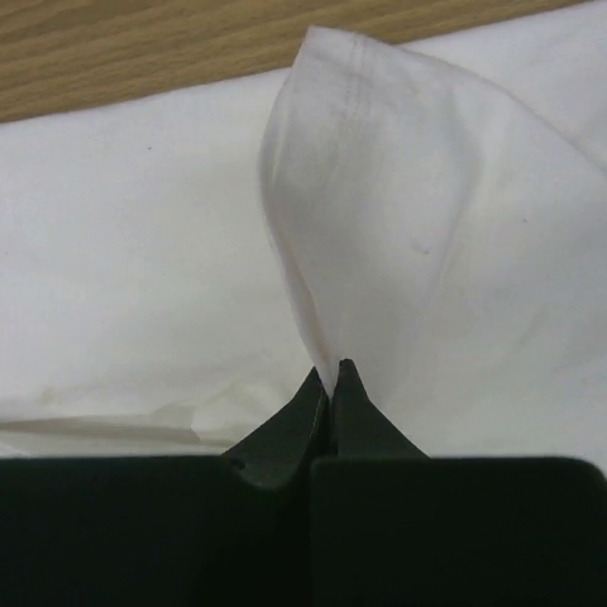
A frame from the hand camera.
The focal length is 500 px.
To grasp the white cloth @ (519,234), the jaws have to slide right.
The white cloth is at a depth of seventeen centimetres.
